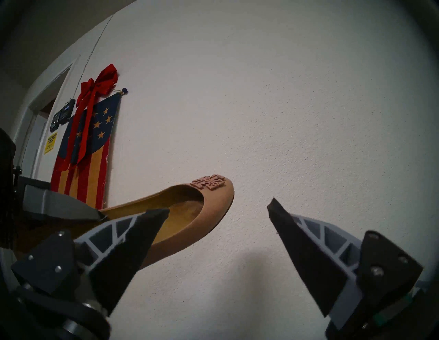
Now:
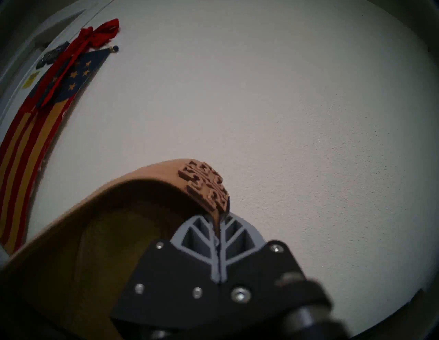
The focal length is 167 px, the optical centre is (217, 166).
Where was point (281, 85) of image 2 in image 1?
[278, 70]
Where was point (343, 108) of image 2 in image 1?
[336, 69]
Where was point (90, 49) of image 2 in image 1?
[100, 99]
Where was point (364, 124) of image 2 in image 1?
[359, 76]
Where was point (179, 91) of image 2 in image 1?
[197, 106]
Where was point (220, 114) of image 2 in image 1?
[239, 112]
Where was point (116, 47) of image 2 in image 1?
[125, 89]
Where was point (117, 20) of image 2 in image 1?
[111, 65]
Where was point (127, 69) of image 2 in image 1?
[145, 104]
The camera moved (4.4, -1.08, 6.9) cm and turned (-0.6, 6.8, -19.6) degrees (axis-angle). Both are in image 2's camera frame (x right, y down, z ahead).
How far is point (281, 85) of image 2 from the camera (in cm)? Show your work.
Match in image 1: (278, 70)
Lens distortion: too large to triangulate
Depth by eye ≈ 40.4 cm
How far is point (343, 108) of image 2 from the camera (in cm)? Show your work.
Match in image 1: (336, 69)
Lens distortion: too large to triangulate
Depth by eye ≈ 37.3 cm
